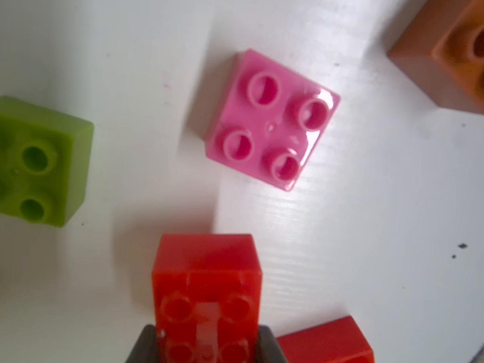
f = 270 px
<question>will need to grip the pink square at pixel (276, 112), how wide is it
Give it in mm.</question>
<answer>Around 33 millimetres, I'd say.</answer>
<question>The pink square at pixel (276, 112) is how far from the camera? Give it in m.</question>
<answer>The depth is 0.083 metres.</answer>
